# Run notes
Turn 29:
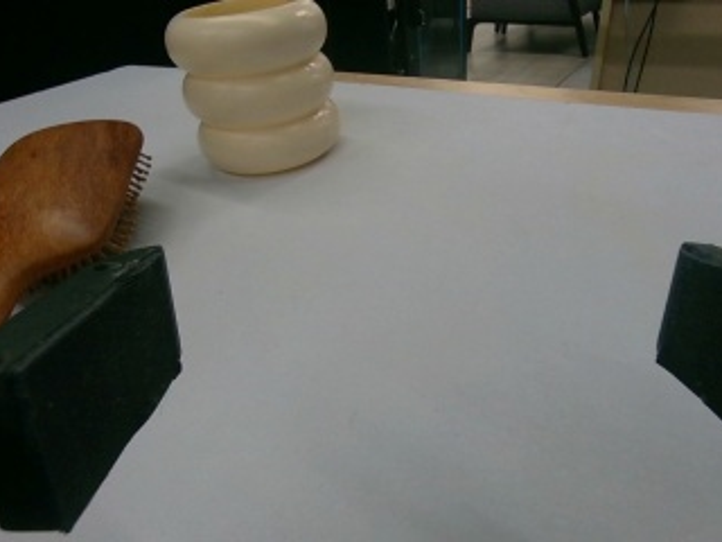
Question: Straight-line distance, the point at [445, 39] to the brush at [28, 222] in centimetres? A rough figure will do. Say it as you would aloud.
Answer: Two hundred nineteen centimetres

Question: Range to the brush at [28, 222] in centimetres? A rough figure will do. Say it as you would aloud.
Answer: Twenty-three centimetres

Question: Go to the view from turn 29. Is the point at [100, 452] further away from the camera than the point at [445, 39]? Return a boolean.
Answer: False

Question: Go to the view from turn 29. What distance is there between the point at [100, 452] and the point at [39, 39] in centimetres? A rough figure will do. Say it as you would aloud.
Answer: Ninety-three centimetres

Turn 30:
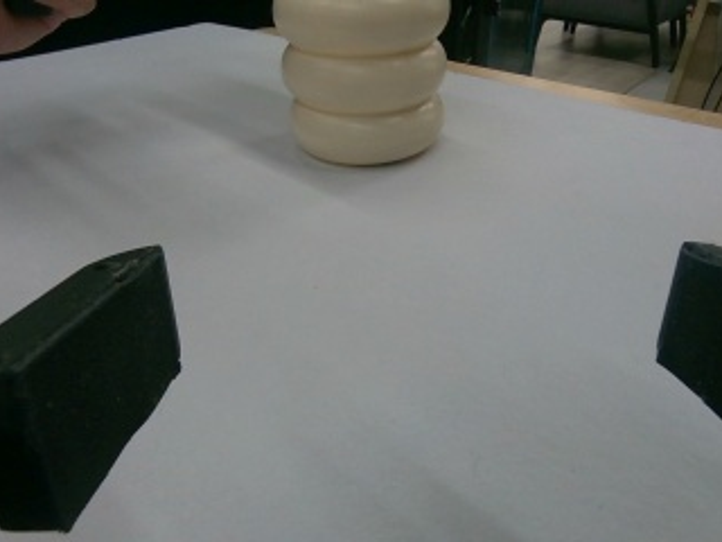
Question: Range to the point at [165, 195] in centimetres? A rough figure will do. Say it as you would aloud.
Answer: Twenty-nine centimetres

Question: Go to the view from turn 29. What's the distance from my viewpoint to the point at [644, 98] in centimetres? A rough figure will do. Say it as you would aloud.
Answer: Forty-four centimetres

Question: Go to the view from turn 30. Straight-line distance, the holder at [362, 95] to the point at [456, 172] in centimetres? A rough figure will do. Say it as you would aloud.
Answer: Seven centimetres

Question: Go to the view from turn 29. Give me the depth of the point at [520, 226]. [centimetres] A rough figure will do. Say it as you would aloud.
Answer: Twenty-five centimetres

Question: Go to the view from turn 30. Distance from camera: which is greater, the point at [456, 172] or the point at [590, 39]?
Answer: The point at [590, 39]

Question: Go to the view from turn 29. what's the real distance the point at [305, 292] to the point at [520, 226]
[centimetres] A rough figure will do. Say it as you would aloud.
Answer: Eleven centimetres

